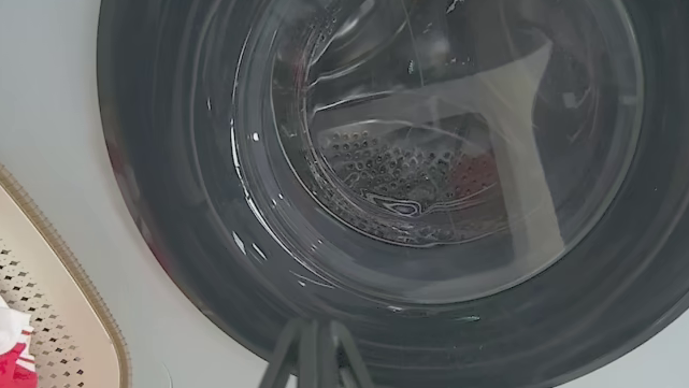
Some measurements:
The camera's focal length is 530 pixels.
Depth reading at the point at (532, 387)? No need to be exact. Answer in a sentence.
Its depth is about 0.37 m.

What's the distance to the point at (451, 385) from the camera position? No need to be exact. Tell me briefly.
Roughly 0.38 m.

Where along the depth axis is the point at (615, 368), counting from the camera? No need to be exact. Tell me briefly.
About 0.38 m from the camera.

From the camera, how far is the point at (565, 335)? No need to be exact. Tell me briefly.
0.37 m or so.

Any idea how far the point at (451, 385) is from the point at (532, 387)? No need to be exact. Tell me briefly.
Estimated: 0.06 m.

